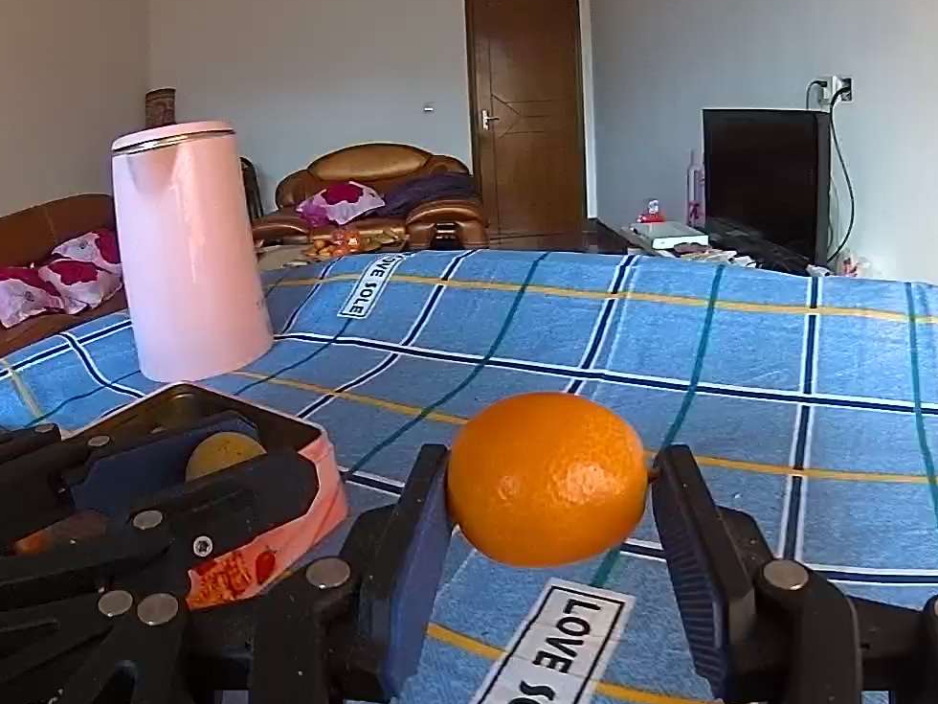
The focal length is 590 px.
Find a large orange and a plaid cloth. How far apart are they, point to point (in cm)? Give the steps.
Large orange: at (546, 471), depth ~ 10.2 cm
Plaid cloth: at (907, 437), depth ~ 30.5 cm
Offset across the image ~ 22.3 cm
Depth offset = 30.5 - 10.2 = 20.3 cm
Distance = sqrt(offset across the image**2 + depth offset**2) = sqrt(22.3**2 + 20.3**2) = 30.2 cm
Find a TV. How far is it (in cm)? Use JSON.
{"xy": [764, 160], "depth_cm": 174.5}
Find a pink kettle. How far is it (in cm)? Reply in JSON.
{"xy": [179, 199], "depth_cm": 40.3}
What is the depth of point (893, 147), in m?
1.36
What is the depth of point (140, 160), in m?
0.38
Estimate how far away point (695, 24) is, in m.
2.46
